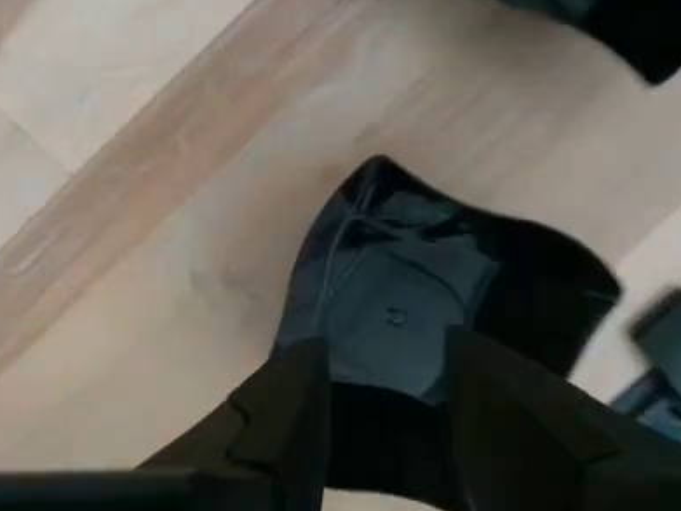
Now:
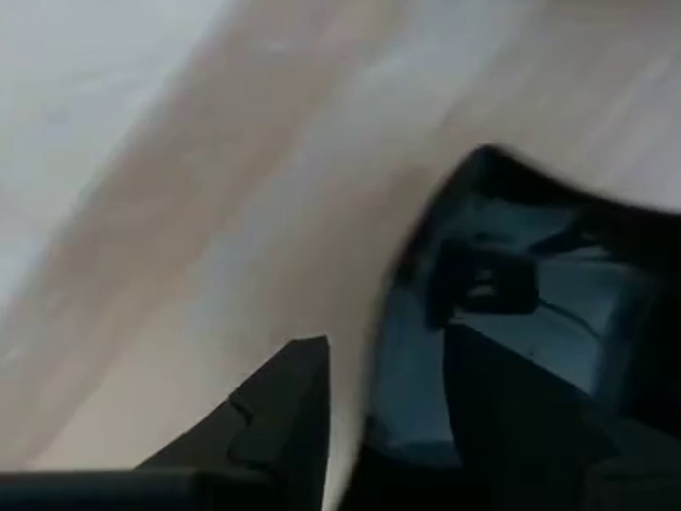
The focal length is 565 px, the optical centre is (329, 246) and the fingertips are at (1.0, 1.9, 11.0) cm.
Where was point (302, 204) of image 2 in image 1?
[252, 182]
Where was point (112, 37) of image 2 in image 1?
[133, 43]
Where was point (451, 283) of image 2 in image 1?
[349, 251]
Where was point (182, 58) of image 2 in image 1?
[183, 65]
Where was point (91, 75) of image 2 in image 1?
[114, 68]
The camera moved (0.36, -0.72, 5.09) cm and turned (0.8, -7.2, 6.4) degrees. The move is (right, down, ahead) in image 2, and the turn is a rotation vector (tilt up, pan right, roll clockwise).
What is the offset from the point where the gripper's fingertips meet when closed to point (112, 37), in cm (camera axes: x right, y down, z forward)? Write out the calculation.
Match in image 1: (133, 43)
Lens distortion: small
Without the rotation = (133, 43) rotated by (-0.8, 7.2, -6.4) degrees = (190, 77)
Shift in x = 190 - 112 = 78 px
Pixels from centre = 190 - 329 = -139 px
Depth = (focal length * move right - pixels from centre * move ahead) / shift = (565 * 0.36 - (-139) * 5.09) / 78 = (203.4 - (-707.51)) / 78 = 910.91 / 78 = 11.7 cm
Right of the camera = (x - centre x) * depth / focal length = (112 - 329) * 11.7 / 565 = -4.5 cm
Down from the camera = (y - centre y) * depth / focal length = (37 - 246) * 11.7 / 565 = -4.3 cm
Offset = (right, down, depth) - fingertips = (-4.5, -4.3, 11.7) - (1.0, 1.9, 11.0) = (-5.5, -6.2, 0.7) cm
Would the fingertips close on that exact spot? no
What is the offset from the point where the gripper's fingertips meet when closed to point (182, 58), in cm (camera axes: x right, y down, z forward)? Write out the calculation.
Match in image 1: (183, 65)
Lens distortion: small
Without the rotation = (183, 65) rotated by (-0.8, 7.2, -6.4) degrees = (239, 91)
Shift in x = 239 - 182 = 57 px
Pixels from centre = 239 - 329 = -90 px
Depth = (focal length * move right - pixels from centre * move ahead) / shift = (565 * 0.36 - (-90) * 5.09) / 57 = (203.4 - (-458.1)) / 57 = 661.5 / 57 = 11.6 cm
Right of the camera = (x - centre x) * depth / focal length = (182 - 329) * 11.6 / 565 = -3.0 cm
Down from the camera = (y - centre y) * depth / focal length = (58 - 246) * 11.6 / 565 = -3.9 cm
Offset = (right, down, depth) - fingertips = (-3.0, -3.9, 11.6) - (1.0, 1.9, 11.0) = (-4.0, -5.8, 0.6) cm
Would the fingertips close on that exact spot? no
